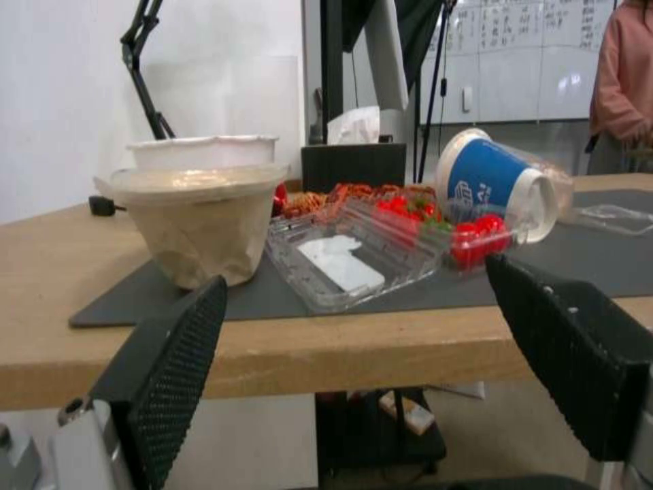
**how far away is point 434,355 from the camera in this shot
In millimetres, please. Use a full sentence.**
The range from the camera to point 434,355 is 185 mm.

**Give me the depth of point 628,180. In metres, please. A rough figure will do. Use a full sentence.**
In camera coordinates, point 628,180 has a depth of 0.72 m.

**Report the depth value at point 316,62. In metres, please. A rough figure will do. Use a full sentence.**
Along the camera's viewing axis, point 316,62 is 2.54 m out.

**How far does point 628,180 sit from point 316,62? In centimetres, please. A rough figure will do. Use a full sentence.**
The actual distance between point 316,62 and point 628,180 is close to 219 cm.

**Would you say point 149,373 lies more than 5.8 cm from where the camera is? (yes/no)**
yes

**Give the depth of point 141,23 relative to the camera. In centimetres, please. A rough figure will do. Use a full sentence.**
In this image, the depth of point 141,23 is roughly 62 cm.

